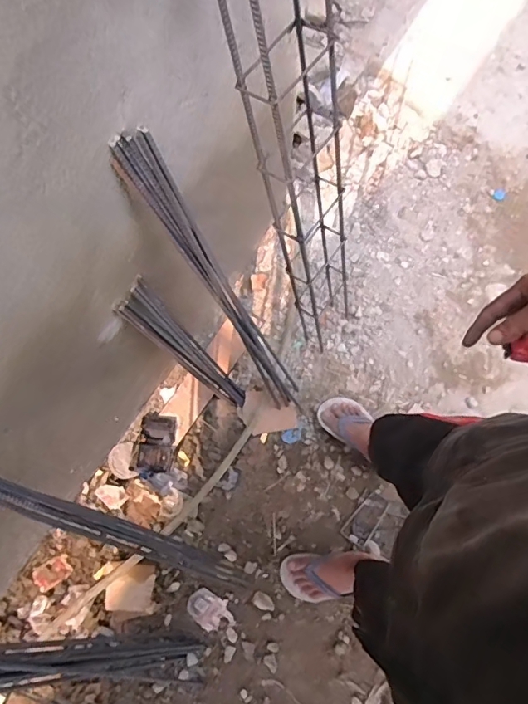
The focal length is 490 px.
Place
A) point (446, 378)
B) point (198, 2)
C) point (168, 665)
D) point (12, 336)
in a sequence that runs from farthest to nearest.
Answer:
point (446, 378) > point (168, 665) > point (12, 336) > point (198, 2)

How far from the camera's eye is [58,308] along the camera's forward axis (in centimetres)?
76.1

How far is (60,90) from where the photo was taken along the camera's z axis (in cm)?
50.4

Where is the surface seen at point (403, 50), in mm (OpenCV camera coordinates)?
(464, -1001, 1634)

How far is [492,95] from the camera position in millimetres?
1636

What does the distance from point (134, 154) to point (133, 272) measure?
0.267m

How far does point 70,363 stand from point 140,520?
1.937ft

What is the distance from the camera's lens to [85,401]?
1.059 meters

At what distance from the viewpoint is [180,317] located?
4.448 feet

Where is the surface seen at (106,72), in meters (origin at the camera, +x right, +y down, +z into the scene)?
(-0.175, -0.311, 0.549)

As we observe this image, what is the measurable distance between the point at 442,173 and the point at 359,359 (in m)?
0.677

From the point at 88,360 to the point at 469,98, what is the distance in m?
1.472

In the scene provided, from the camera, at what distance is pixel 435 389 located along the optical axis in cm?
140.6

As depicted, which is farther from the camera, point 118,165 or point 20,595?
point 20,595

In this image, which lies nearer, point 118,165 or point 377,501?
point 118,165

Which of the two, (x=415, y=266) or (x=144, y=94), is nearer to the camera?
(x=144, y=94)

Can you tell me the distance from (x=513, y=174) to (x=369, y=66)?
0.587 metres

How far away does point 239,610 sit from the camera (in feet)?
4.226

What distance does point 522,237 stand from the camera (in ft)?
5.111

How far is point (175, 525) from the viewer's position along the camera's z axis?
4.328ft

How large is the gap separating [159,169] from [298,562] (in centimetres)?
101.4

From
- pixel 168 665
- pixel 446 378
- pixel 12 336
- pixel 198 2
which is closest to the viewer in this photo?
pixel 198 2

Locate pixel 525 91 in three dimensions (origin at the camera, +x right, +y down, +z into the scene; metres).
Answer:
(0.890, -0.884, 1.674)
